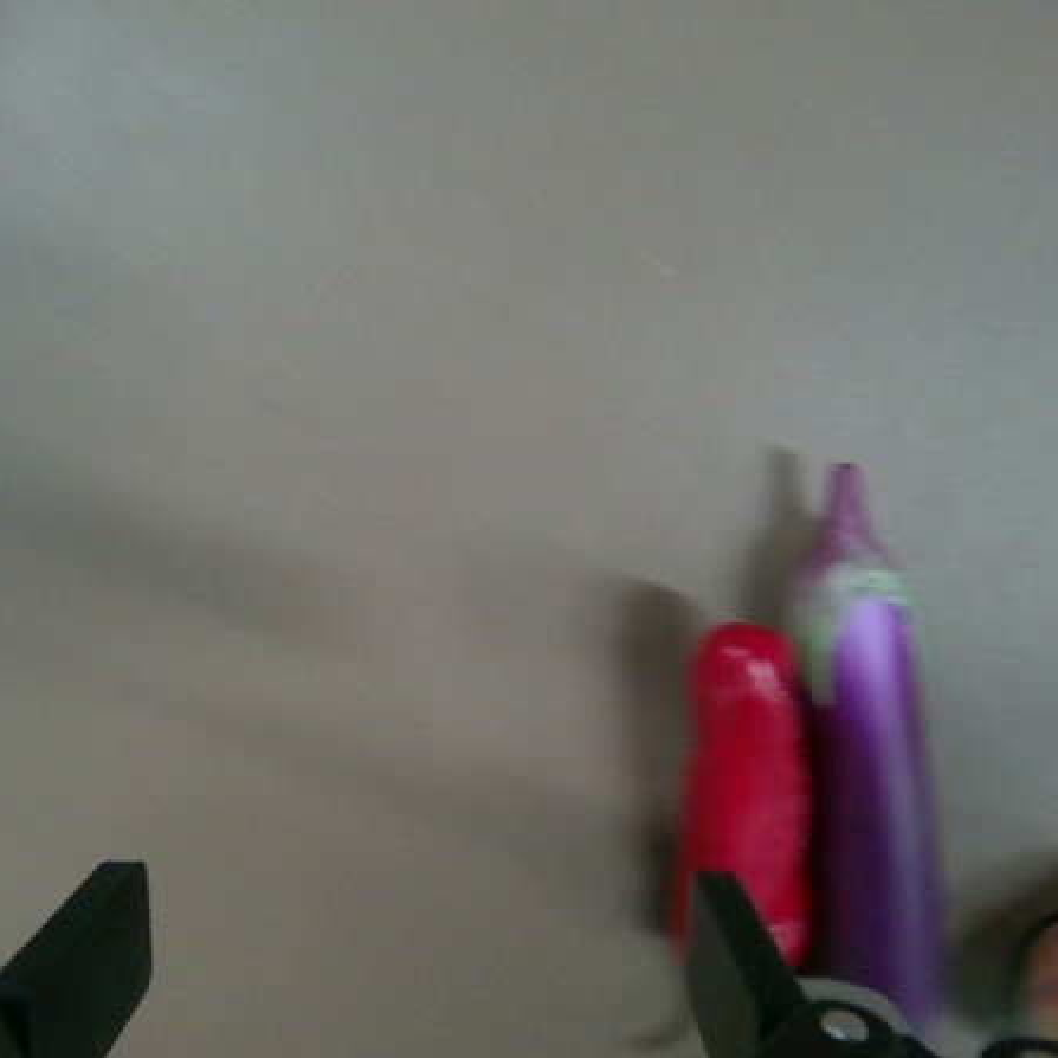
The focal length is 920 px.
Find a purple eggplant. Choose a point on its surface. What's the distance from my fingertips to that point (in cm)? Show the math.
Where the fingertips would meet: at (420, 925), depth ≈ 16.4 cm
Purple eggplant: at (879, 898), depth ≈ 29.7 cm
Forward = object depth − fingertip depth = 29.7 − 16.4 = 13.3 cm
Right of the fingertips ≈ 14.1 cm
Down from the fingertips ≈ 4.2 cm
Straight-line distance = √(forward² + right² + down²) = √(13.3² + 14.1² + 4.2²) = 19.8 cm
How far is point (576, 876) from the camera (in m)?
0.328
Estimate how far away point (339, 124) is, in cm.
27.2
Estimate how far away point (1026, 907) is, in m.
0.334
